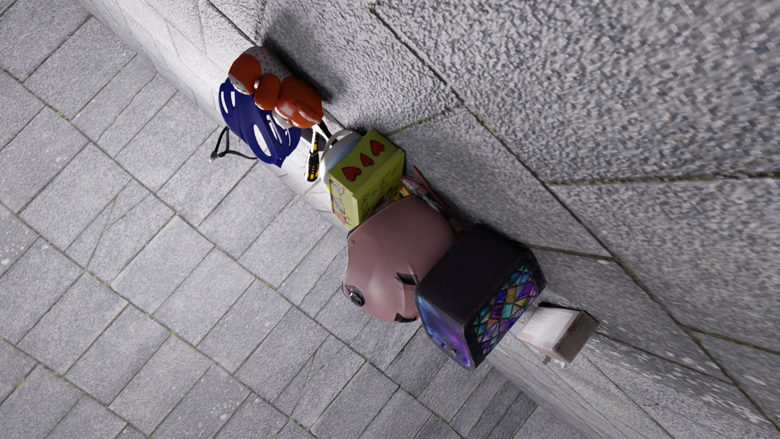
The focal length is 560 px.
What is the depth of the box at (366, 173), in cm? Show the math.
Opposite edges: (333, 214), (399, 148)
True size ≈ 16.9 cm
Size in the image = √((399 - 333)² + (214 - 148)²) = 93 px
Distance = focal length · true size / size in the image = 560 · 16.9 / 93 = 101.8 cm
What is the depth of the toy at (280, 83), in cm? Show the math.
Opposite edges: (238, 57), (319, 123)
True size ≈ 18.4 cm
Size in the image = √((319 - 238)² + (123 - 57)²) = 104 px
Distance = focal length · true size / size in the image = 560 · 18.4 / 104 = 99.1 cm
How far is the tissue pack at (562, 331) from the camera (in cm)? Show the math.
Opposite edges: (584, 311), (543, 363)
True size ≈ 12.3 cm
Size in the image = √((584 - 543)² + (363 - 311)²) = 66 px
Distance = focal length · true size / size in the image = 560 · 12.3 / 66 = 104.4 cm
